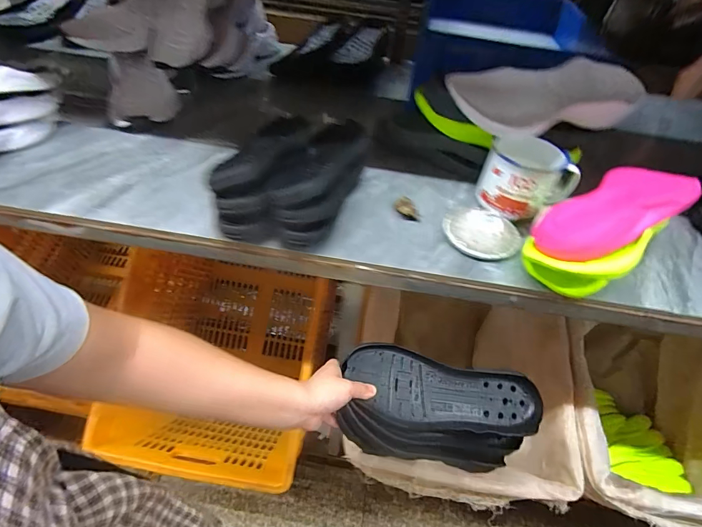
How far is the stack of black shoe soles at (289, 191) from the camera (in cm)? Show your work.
Edge pixels: (208, 177), (361, 177)
True span ≈ 21.5 cm
Span in pixels = 361 - 208 = 153 px
Focal length ≈ 380 px
Depth = focal length × true span / span in pixels = 380 × 21.5 / 153 = 53.4 cm
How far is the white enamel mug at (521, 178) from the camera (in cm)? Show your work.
Edge pixels: (477, 179), (580, 178)
True span ≈ 15.5 cm
Span in pixels = √((580 - 477)² + (179 - 178)²) = 103 px
Depth = focal length × true span / span in pixels = 380 × 15.5 / 103 = 57.2 cm
